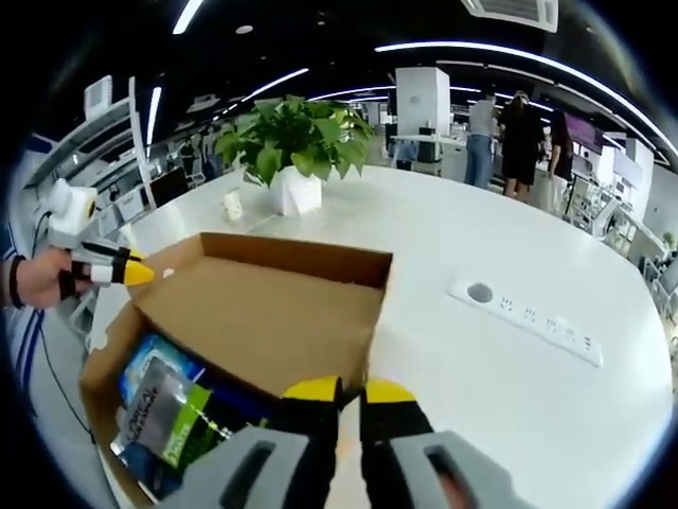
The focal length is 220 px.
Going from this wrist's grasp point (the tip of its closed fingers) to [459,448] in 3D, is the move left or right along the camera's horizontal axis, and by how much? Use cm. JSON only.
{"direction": "right", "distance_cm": 2.2}

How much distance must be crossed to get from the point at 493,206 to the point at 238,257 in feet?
2.205

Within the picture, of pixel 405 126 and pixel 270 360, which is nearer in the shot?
pixel 270 360

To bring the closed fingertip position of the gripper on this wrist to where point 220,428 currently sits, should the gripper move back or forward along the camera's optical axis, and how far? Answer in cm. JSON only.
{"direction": "back", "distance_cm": 2.2}

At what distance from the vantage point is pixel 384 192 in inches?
25.11

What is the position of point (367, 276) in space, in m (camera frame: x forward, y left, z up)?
(0.218, -0.018, -0.003)

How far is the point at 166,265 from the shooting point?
23.3 centimetres

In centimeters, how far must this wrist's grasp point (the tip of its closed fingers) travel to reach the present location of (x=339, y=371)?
2.0

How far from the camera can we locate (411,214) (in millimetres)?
500

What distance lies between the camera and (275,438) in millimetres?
53

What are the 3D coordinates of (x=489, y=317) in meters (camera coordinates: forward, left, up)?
(0.249, -0.187, -0.059)

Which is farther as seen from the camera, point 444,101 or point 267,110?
point 444,101

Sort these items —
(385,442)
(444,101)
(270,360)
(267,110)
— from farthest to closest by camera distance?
(444,101)
(267,110)
(270,360)
(385,442)

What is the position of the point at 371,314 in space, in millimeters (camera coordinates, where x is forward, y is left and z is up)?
(183, -19, -35)

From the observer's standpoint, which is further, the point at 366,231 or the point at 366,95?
the point at 366,95

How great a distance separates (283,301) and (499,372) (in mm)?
242

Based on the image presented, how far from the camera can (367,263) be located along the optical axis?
0.215 m

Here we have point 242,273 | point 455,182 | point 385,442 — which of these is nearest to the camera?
point 385,442

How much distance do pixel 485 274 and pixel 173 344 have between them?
435 millimetres

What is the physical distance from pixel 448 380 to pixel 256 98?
676.4 centimetres

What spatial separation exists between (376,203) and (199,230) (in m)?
0.517

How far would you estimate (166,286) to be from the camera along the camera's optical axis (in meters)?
0.215

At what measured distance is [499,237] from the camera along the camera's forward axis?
1.339 ft

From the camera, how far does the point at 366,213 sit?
512 mm

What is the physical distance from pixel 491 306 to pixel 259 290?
29.4 centimetres

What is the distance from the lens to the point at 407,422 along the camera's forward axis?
67 millimetres

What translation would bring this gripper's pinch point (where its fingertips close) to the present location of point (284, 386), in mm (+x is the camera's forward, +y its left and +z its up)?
(-4, 52, -17)
